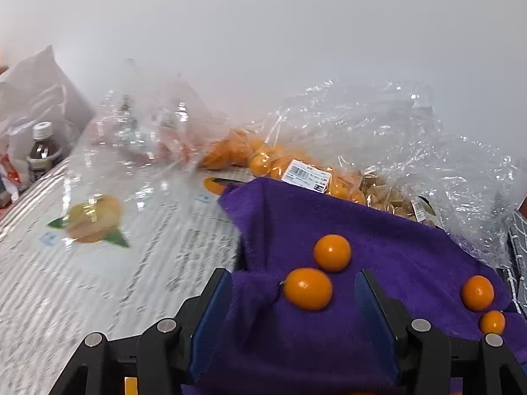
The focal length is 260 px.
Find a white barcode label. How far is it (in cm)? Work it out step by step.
Location: (301, 175)
Edges: (287, 169), (327, 185)
Span in the image = sqrt((327 - 287)^2 + (185 - 169)^2) = 43 px
True span ≈ 5.8 cm
Depth = focal length * true span / span in the image = 260 * 5.8 / 43 = 35.1 cm
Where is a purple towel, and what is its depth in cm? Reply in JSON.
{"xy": [279, 356], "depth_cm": 15.2}
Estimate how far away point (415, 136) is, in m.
0.377
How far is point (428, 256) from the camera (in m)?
0.312
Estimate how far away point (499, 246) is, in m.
0.307
